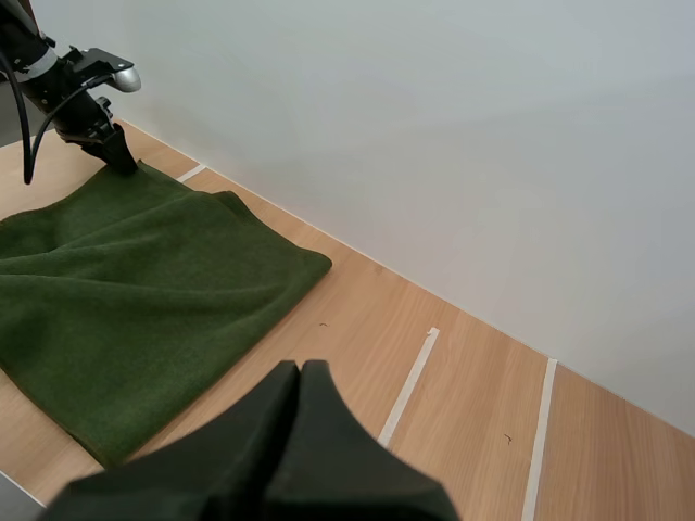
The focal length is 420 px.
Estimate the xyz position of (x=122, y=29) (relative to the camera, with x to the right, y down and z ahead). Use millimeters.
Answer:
(-332, -339, 601)

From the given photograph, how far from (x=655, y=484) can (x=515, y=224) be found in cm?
34.6

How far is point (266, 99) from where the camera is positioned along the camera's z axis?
0.556 meters

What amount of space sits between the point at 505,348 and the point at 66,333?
1.732 ft

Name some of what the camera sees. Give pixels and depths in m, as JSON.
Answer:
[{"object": "towel", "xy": [130, 293], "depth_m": 0.480}]

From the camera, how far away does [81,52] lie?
51.4cm

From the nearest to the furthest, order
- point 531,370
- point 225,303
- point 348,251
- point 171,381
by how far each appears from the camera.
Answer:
point 171,381
point 225,303
point 531,370
point 348,251

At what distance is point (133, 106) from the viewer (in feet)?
2.247

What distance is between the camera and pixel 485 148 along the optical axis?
1.514 feet

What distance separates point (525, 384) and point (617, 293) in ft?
0.523

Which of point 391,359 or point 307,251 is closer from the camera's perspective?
point 391,359

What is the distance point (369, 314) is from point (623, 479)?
13.92 inches

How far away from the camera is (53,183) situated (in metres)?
0.579

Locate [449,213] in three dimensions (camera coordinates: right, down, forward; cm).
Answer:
(12.2, -6.4, 52.9)

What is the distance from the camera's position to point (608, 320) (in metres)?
0.513

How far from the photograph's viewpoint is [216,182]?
0.667m

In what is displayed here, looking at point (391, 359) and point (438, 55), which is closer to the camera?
point (438, 55)

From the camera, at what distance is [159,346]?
449 mm
